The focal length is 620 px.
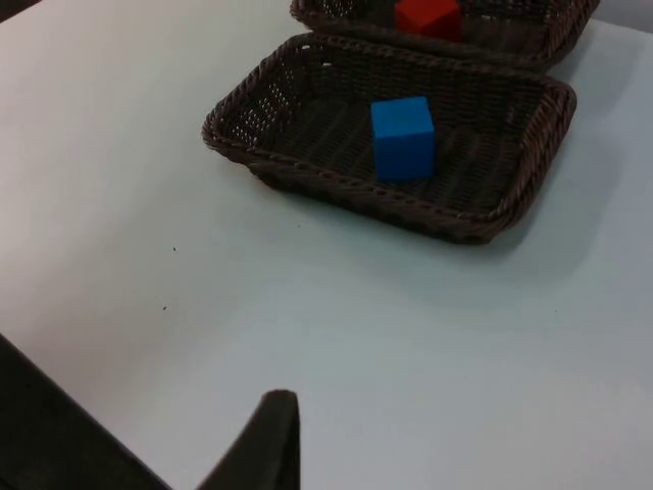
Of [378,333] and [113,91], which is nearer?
[378,333]

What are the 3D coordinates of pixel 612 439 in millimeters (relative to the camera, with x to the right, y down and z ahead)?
(181, 111, 395)

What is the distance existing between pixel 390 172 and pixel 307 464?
26.4 cm

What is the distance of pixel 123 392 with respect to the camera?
456mm

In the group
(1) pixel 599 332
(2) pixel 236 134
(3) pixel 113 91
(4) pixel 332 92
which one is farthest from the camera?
(3) pixel 113 91

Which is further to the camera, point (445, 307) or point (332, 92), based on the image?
point (332, 92)

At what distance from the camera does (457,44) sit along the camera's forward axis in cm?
58.6

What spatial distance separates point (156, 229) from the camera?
565 millimetres

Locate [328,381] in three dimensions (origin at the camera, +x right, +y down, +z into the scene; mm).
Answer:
(2, 85, 444)

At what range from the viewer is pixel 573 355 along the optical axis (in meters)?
0.437

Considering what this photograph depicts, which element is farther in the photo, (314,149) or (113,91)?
(113,91)

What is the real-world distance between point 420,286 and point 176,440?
215mm

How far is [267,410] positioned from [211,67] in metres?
0.691

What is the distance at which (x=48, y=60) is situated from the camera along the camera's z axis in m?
0.784

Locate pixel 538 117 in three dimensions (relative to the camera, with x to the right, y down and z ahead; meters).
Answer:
(0.186, -0.126, 0.546)

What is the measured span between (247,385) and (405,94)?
32.8 centimetres

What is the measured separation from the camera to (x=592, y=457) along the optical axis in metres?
0.389

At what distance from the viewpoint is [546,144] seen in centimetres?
49.1

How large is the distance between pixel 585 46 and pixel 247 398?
530mm

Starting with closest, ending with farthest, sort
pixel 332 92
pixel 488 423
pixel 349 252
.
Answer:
pixel 488 423, pixel 349 252, pixel 332 92

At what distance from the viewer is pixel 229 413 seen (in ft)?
1.428

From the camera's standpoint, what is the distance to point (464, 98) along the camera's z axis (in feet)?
1.903

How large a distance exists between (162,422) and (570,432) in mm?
273
